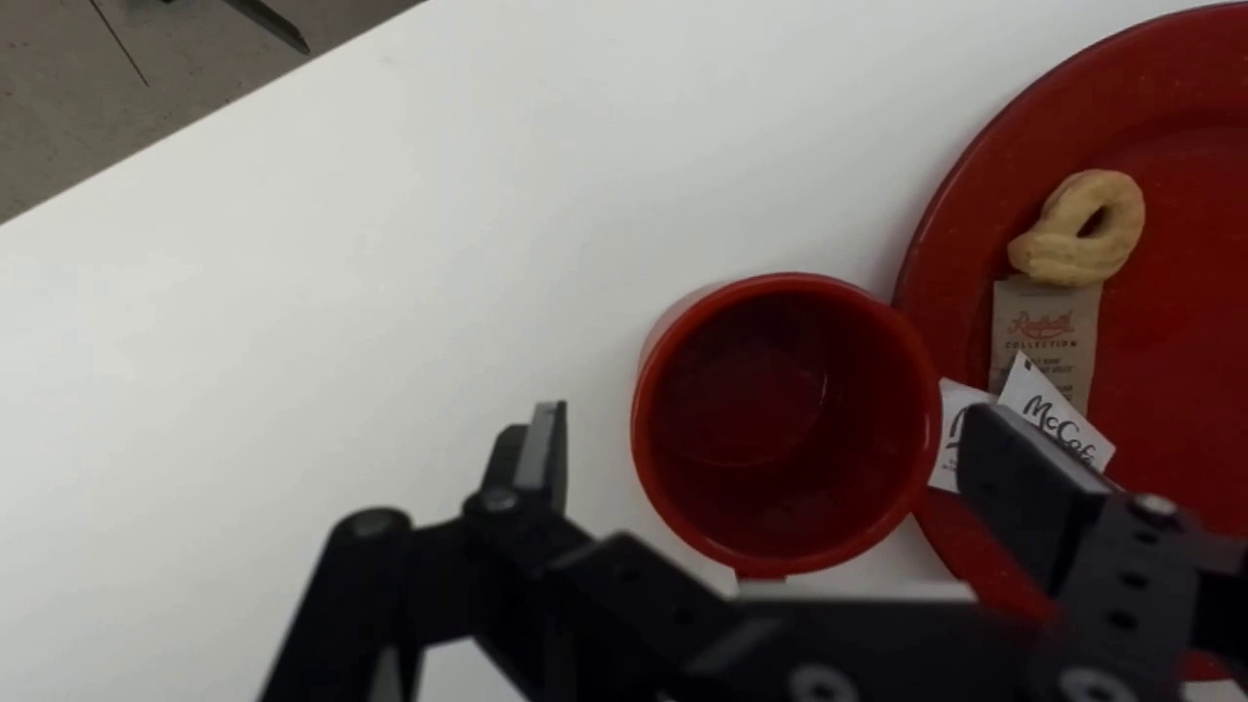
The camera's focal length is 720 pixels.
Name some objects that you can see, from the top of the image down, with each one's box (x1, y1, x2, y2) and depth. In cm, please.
- red plate: [895, 4, 1248, 619], 26.4 cm
- red mug: [631, 273, 941, 578], 29.3 cm
- brown sugar packet: [990, 275, 1102, 414], 28.3 cm

